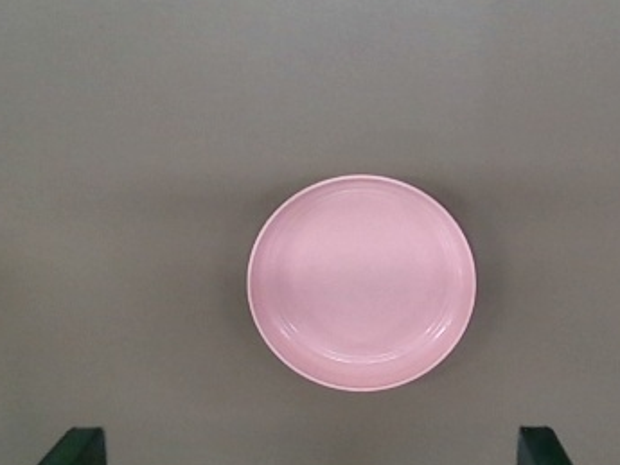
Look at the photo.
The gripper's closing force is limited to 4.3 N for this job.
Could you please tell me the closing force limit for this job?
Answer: 4.3 N
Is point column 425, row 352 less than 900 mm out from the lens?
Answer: yes
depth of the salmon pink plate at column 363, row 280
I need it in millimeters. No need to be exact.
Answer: 627 mm
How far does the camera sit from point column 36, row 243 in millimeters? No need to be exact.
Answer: 645 mm
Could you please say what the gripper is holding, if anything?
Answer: Nothing at all
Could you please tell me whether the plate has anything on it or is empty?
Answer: The plate is empty.
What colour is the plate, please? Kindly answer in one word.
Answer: Pink
